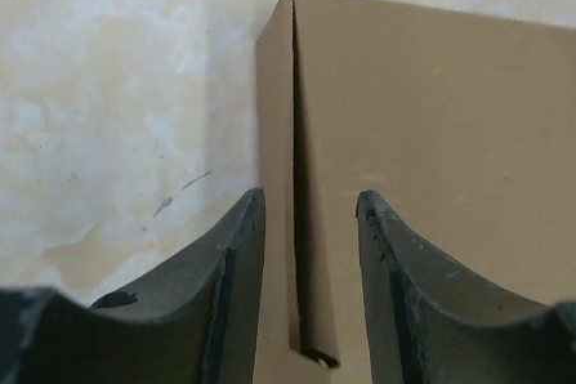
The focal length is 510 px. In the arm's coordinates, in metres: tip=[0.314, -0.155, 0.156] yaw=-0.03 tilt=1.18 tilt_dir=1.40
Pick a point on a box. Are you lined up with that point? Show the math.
Box: at (518, 141)
Where the gripper would land, going straight down: (237, 242)
Gap right in the image ≈ 0.136 m
Gap up in the image ≈ 0.051 m
Image right, in the arm's axes = (cos(yaw), sin(yaw)) = (cos(-0.03), sin(-0.03)) = (1.000, -0.030)
Image up, in the arm's axes = (-sin(yaw), cos(yaw)) = (0.030, 1.000)
Move = gap right * image right + gap up * image up = 0.136 * (1.000, -0.030) + 0.051 * (0.030, 1.000) = (0.138, 0.047) m
Target = tip + move = (0.314, -0.155) + (0.138, 0.047) = (0.452, -0.108) m
Length of the move = sqrt(0.138^2 + 0.047^2) = 0.146 m
Lined up (within 0.02 m)? 0.146 >= 0.02, so no
